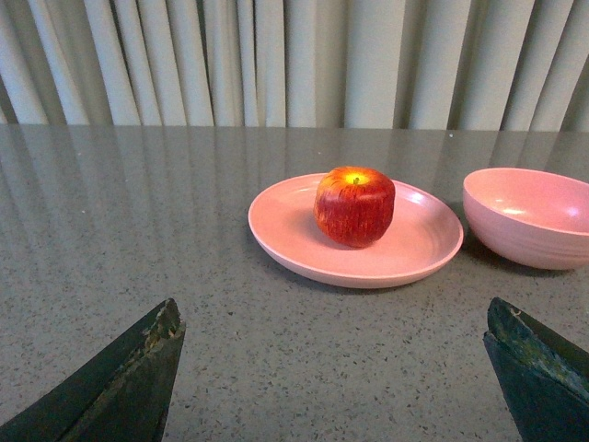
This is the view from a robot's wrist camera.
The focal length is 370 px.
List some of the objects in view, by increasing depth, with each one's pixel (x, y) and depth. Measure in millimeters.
- red apple: [353, 206]; 298 mm
- pink plate: [423, 234]; 355 mm
- pink bowl: [534, 218]; 370 mm
- white curtain: [466, 64]; 680 mm

